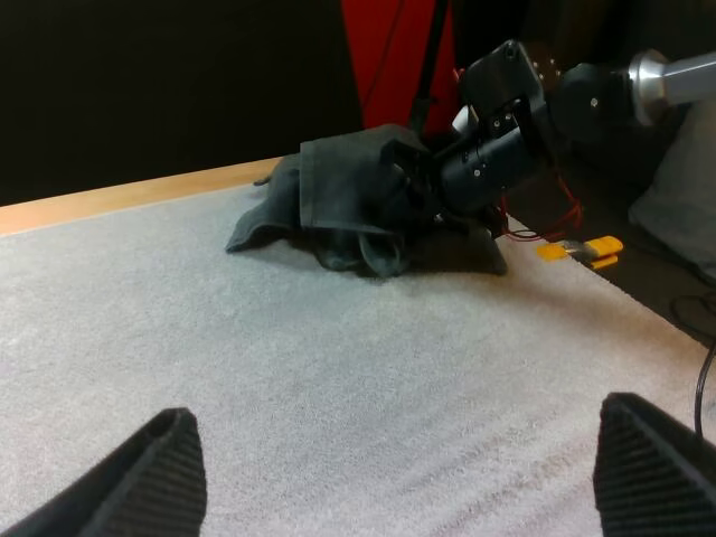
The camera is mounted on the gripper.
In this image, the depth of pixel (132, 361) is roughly 58 centimeters.
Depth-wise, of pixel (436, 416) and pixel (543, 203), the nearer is pixel (436, 416).
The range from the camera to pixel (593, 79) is 52 centimeters.
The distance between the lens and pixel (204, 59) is 109 centimeters.
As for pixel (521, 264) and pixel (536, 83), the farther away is pixel (521, 264).
